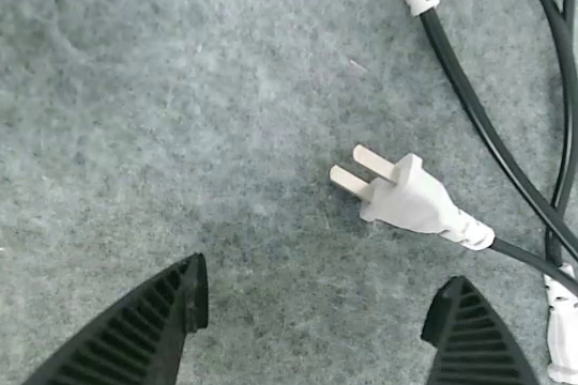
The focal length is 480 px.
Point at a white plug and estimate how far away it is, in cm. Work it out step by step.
Pixel: (411, 198)
Edge pixels: (405, 228), (422, 165)
Size in pixels = √((422 - 405)² + (228 - 165)²) = 65 px
Physical size ≈ 2.0 cm
Depth = focal length · physical size / size in pixels = 480 · 2.0 / 65 = 14.8 cm
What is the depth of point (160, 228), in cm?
14.3
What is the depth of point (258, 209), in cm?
14.9
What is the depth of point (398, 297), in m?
0.16
